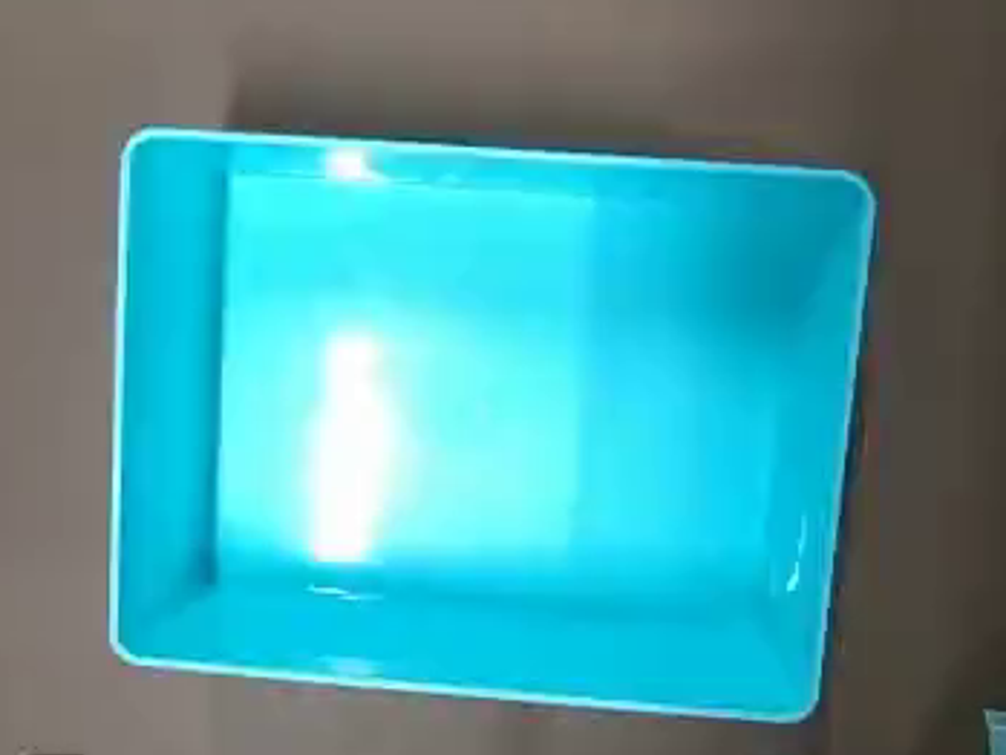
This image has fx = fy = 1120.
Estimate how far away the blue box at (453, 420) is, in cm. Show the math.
Actual size ≈ 32.9 cm
Opposite edges: (115, 396), (852, 449)
Size in the image = √((852 − 115)² + (449 − 396)²) = 739 px
Depth = focal length × actual size / size in the image = 1120 × 32.9 / 739 = 49.9 cm
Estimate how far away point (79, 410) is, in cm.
60.4
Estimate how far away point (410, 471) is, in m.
0.597
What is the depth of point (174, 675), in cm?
61.9
